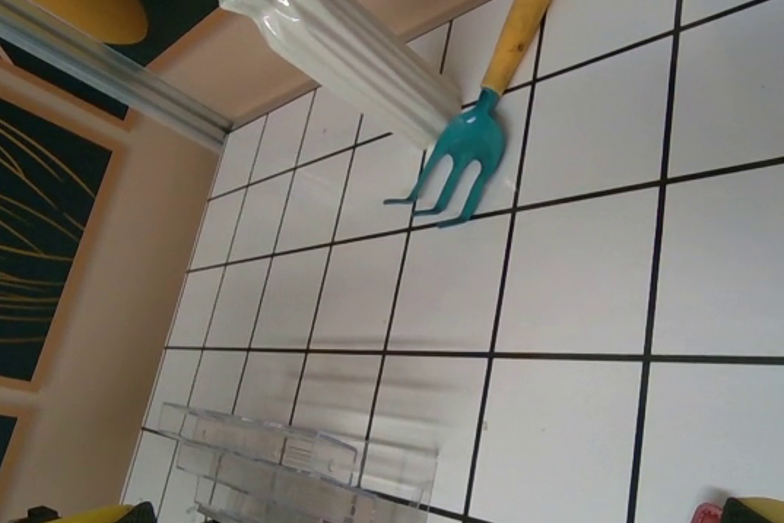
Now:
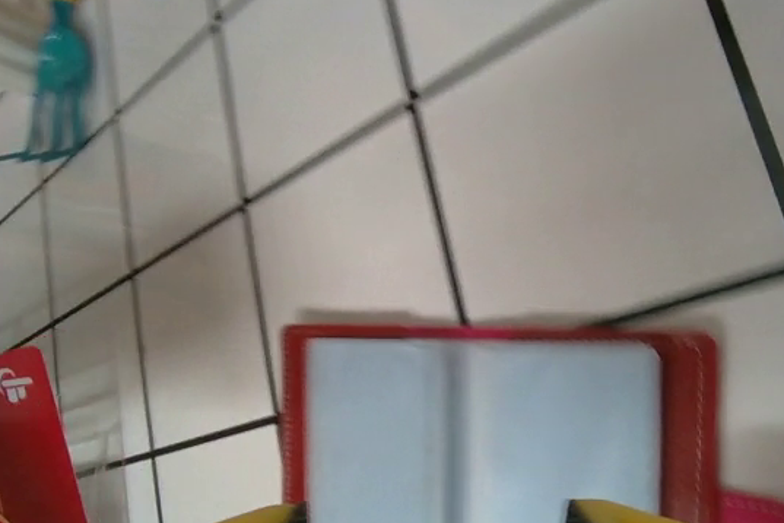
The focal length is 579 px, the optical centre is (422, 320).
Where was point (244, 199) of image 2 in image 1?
[651, 351]
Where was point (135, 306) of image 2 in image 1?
[488, 383]
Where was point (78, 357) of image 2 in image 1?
[406, 395]
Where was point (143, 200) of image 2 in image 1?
[527, 297]
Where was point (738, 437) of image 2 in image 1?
out of view
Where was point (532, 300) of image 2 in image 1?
out of view
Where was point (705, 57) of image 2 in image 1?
out of view
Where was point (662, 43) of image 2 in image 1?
out of view
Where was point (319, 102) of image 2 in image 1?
[774, 307]
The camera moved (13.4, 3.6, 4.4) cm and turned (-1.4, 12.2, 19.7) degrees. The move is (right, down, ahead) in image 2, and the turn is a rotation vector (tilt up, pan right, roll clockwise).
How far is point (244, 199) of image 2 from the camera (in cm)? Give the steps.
Match in image 1: (651, 351)
Lens distortion: small
Without the rotation = (651, 351) rotated by (1.4, -12.2, -19.7) degrees = (515, 281)
Shift in x = 515 - 244 = 271 px
Pixels from centre = 515 - 422 = 93 px
Depth = (focal length * move right - pixels from centre * move ahead) / shift = (579 * 13.4 - 93 * 4.4) / 271 = (7758.6 - 409.2) / 271 = 7349.4 / 271 = 27.1 cm
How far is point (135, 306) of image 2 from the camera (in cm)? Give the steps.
Match in image 1: (488, 383)
Lens distortion: small
Without the rotation = (488, 383) rotated by (1.4, -12.2, -19.7) degrees = (382, 364)
Shift in x = 382 - 135 = 247 px
Pixels from centre = 382 - 422 = -40 px
Depth = (focal length * move right - pixels from centre * move ahead) / shift = (579 * 13.4 - (-40) * 4.4) / 247 = (7758.6 - (-176)) / 247 = 7934.6 / 247 = 32.1 cm
